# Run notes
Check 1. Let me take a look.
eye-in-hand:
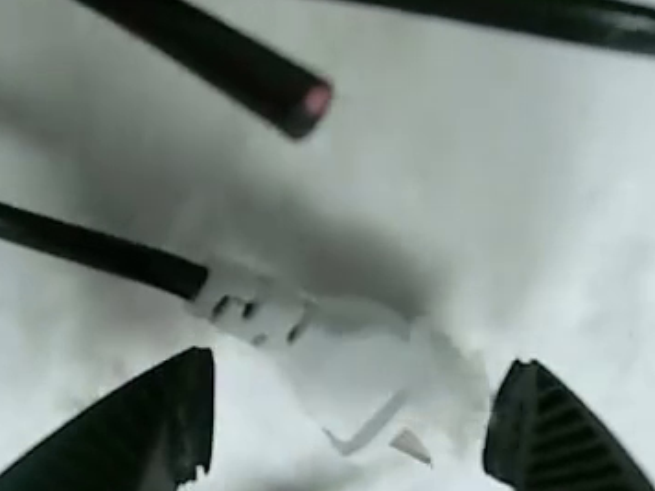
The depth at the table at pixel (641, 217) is 13.4 cm.
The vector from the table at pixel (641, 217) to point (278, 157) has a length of 5.8 cm.
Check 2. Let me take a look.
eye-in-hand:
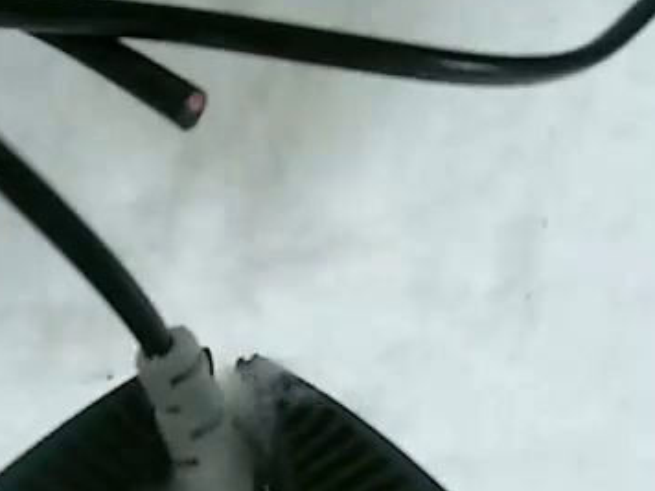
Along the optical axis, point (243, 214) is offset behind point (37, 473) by 4.9 cm.
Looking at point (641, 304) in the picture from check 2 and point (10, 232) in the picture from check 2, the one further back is point (641, 304) in the picture from check 2.
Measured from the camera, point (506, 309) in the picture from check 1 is 13.5 cm away.
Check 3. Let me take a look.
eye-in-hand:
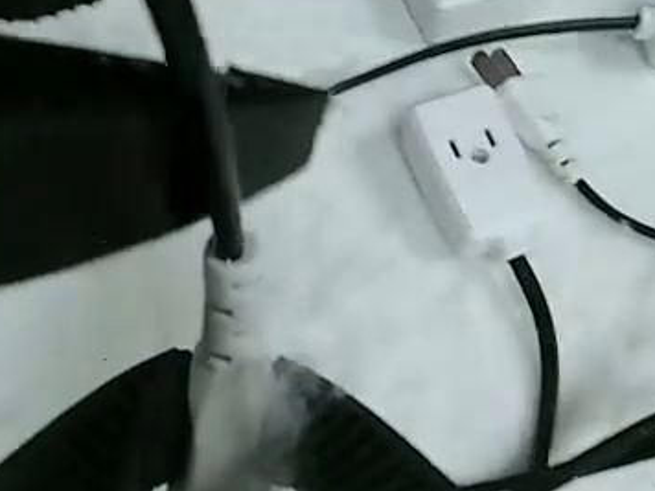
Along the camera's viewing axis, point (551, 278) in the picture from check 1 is 13.4 cm out.
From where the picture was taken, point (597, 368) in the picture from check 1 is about 14.3 cm away.
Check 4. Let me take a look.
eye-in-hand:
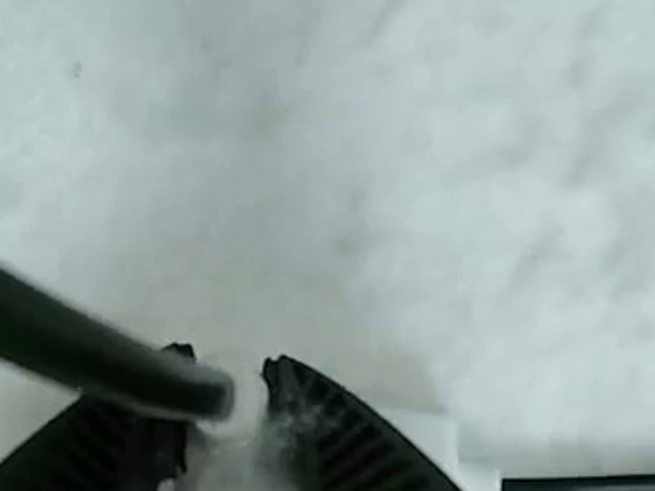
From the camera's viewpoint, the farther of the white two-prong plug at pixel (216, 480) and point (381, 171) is point (381, 171).
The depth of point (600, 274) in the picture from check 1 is 13.6 cm.
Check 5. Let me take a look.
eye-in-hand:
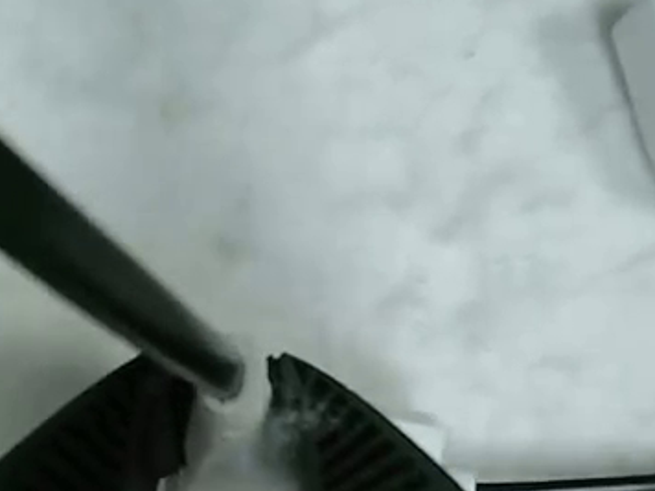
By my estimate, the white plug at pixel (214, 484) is 12.8 cm from the camera.
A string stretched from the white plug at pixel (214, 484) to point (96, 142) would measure 7.7 cm.
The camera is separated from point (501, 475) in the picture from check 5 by 16.0 cm.
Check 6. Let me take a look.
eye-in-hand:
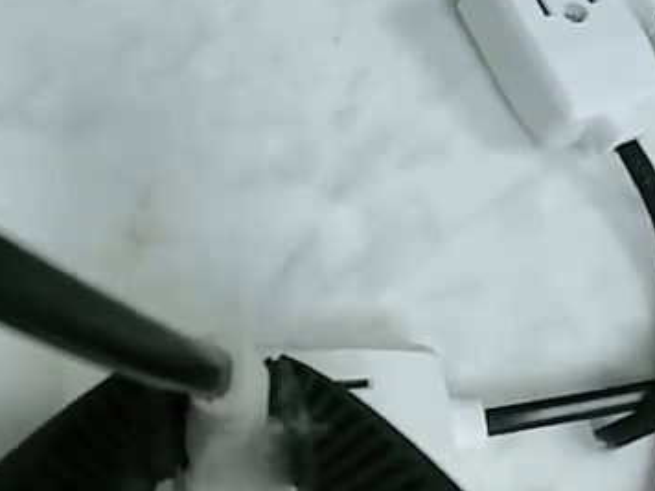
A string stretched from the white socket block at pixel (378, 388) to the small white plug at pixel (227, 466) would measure 3.9 cm.
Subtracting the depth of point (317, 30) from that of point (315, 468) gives -10.7 cm.
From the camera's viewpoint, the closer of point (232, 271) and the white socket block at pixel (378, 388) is the white socket block at pixel (378, 388).
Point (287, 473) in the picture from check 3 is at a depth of 12.4 cm.
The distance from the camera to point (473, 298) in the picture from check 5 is 17.2 cm.
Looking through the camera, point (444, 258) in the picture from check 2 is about 16.2 cm away.
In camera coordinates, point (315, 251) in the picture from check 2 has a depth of 15.5 cm.
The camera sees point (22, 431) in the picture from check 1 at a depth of 12.5 cm.
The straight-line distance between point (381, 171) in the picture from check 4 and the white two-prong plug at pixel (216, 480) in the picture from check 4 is 7.5 cm.
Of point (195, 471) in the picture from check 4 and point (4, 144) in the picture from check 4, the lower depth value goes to point (195, 471) in the picture from check 4.
